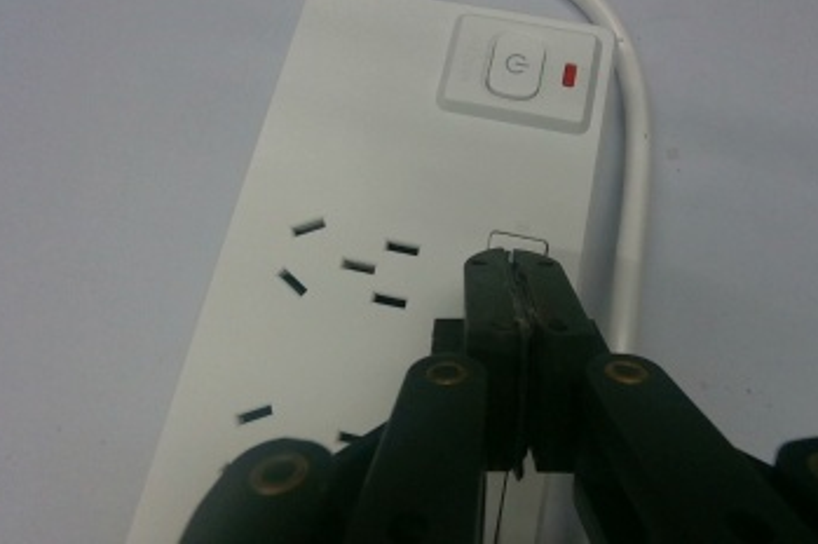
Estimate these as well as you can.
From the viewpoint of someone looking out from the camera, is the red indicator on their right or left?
Right.
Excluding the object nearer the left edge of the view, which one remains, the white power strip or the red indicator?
The red indicator.
